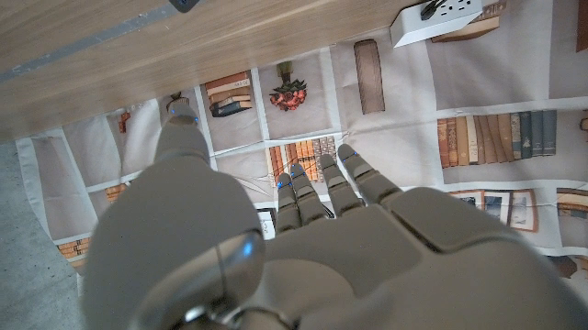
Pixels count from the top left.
Depth estimate for the white box at pixel 432,17, please.
40.5 centimeters
Estimate the distance between the camera and the spot at 310,36.
44.2 centimeters
is the spot at 272,210 further away than 100 centimeters from cam
no
how far the spot at 401,27 from the spot at 310,36
18.8 centimeters
